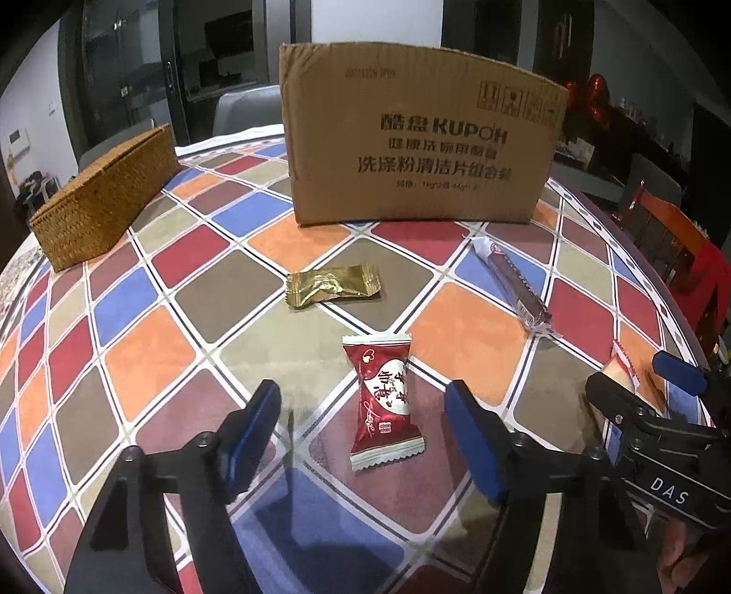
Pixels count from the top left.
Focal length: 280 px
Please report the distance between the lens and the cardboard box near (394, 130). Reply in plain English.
The distance between the lens and the cardboard box near (394, 130) is 6.6 inches.
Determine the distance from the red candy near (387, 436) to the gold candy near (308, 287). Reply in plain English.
The distance separating the red candy near (387, 436) and the gold candy near (308, 287) is roughly 4.0 inches.
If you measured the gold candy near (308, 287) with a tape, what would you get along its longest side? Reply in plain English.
The real-world length of the gold candy near (308, 287) comes to approximately 2.3 inches.
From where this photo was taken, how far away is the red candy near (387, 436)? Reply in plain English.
The camera depth at the red candy near (387, 436) is 4.3 inches.
